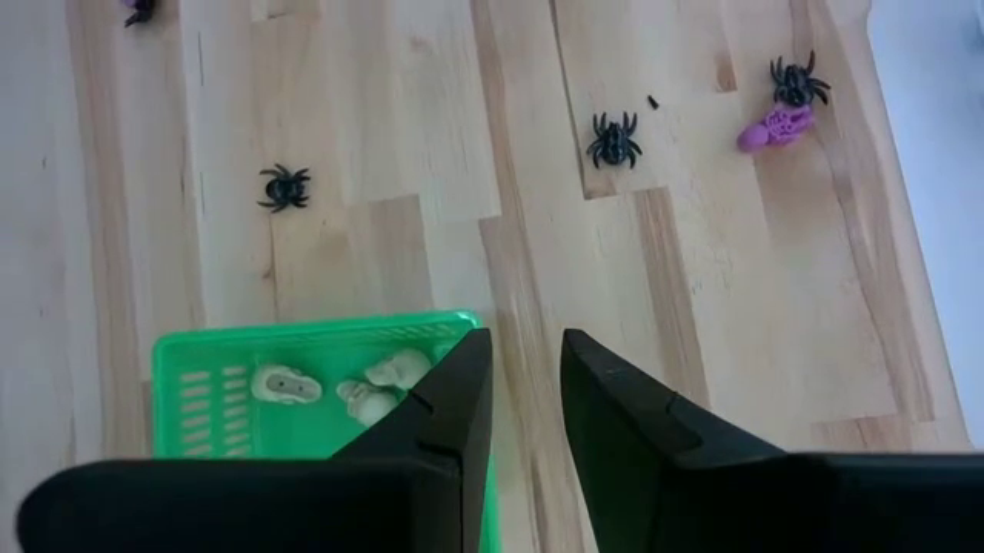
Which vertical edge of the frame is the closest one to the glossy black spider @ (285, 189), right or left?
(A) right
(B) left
B
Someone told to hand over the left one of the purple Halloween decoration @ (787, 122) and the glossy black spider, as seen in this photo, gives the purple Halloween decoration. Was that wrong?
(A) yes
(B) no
A
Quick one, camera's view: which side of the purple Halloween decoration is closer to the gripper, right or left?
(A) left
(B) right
A
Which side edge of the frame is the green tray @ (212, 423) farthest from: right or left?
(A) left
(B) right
B
